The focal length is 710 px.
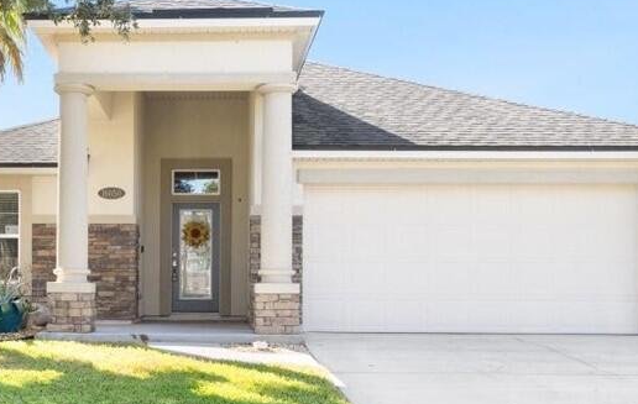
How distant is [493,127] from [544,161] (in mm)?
1102

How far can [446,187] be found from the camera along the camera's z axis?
12.1 m

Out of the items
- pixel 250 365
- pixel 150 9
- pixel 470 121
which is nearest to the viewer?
pixel 250 365

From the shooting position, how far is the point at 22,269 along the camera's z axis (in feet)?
42.3

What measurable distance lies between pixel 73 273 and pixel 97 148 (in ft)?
9.41

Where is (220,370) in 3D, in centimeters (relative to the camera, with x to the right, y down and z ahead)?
(-112, 191, 792)

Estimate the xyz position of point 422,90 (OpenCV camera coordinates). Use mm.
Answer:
(2093, -2276, 14781)

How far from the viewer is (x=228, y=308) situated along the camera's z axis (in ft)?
45.1

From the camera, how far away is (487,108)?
13.8 m

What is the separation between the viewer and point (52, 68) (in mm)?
11165

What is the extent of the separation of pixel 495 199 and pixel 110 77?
6.60 m

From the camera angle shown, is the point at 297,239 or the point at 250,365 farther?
the point at 297,239

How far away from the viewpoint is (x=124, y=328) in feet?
37.5

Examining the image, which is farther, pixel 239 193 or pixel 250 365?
pixel 239 193

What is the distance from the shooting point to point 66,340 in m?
10.1

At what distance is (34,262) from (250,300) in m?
4.22

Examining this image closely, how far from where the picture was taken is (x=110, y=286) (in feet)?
40.9

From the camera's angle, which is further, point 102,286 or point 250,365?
point 102,286

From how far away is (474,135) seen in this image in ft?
40.3

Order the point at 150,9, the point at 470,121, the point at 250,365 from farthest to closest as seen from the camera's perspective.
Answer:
the point at 470,121 > the point at 150,9 > the point at 250,365

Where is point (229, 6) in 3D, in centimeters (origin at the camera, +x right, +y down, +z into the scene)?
(-143, -309, 1121)

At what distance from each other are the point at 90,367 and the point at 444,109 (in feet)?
27.7

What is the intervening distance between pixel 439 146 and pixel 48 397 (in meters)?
7.65
